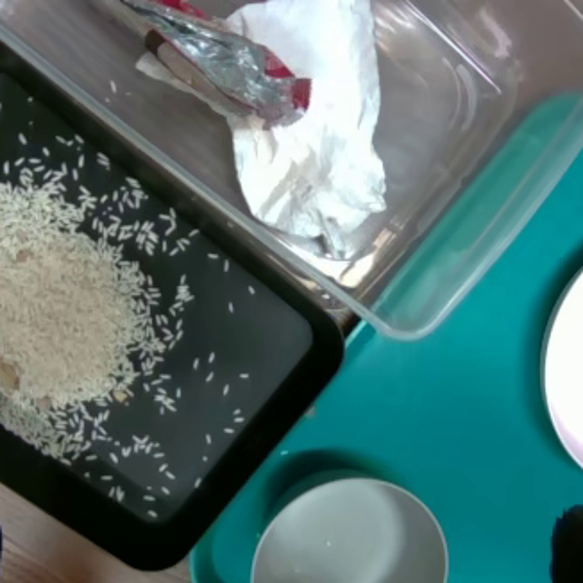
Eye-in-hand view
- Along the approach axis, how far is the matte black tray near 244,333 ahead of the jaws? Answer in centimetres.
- The along-axis distance from the fingertips to the matte black tray near 244,333 works out to 25.2 centimeters.
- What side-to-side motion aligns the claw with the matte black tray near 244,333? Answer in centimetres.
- For the fingers to line up with the matte black tray near 244,333, the hand should shift 2.2 centimeters left.
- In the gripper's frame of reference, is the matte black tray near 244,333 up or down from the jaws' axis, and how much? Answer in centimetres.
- The up/down move of the end effector in its own frame that lines it up with the matte black tray near 244,333 is 9.3 centimeters down.
